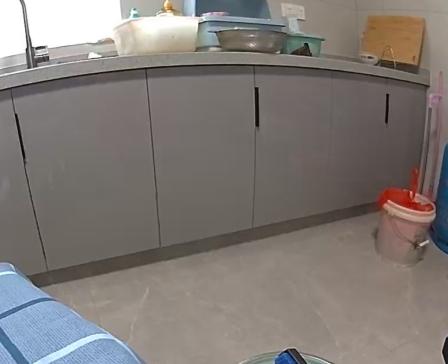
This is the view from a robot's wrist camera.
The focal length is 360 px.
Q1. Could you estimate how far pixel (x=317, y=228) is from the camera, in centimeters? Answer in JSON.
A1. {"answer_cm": 173.1}

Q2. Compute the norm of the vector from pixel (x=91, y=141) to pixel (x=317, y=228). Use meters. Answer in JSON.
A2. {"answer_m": 1.129}

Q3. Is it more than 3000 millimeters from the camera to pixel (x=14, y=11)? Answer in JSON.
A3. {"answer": false}

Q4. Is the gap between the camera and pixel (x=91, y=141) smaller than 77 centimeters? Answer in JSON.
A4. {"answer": false}

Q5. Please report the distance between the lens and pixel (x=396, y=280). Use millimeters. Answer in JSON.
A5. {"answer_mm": 1351}

